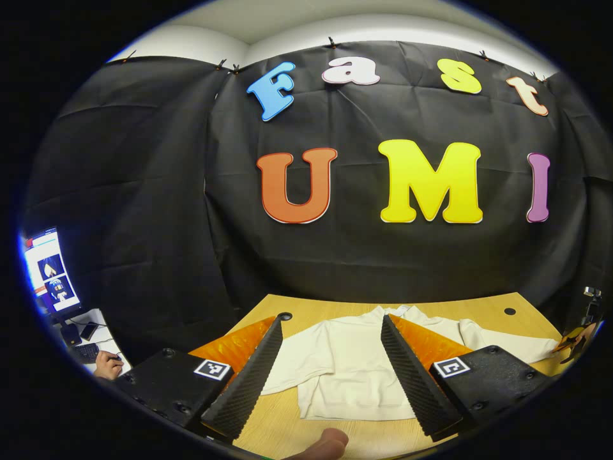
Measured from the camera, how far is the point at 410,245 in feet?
1.913

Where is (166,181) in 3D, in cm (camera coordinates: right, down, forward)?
(-57.6, -22.0, 66.5)

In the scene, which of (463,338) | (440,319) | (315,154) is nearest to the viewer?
(463,338)

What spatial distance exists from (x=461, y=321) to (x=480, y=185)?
49.5 cm

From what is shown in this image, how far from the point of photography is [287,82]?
0.648 m

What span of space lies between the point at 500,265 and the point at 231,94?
1392 mm

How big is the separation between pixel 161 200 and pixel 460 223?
107.5cm

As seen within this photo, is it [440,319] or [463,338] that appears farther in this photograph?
[440,319]

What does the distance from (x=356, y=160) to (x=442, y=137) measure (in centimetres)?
30.6

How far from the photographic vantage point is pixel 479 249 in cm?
49.1

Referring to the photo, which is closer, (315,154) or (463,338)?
(463,338)

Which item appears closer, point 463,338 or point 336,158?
point 463,338

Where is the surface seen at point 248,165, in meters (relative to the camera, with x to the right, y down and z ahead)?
(-0.240, -0.292, 0.761)

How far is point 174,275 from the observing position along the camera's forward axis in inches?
28.23

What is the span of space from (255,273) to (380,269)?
523 mm

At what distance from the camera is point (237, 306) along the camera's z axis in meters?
0.910

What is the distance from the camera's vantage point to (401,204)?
1.865 feet

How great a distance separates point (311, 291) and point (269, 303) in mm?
179

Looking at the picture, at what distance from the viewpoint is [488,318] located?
41.8 centimetres

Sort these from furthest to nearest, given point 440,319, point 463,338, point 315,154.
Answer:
1. point 315,154
2. point 440,319
3. point 463,338

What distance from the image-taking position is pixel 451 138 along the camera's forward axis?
1.534 feet

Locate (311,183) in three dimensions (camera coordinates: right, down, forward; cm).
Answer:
(1.6, -18.3, 68.7)

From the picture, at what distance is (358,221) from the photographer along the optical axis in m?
0.638
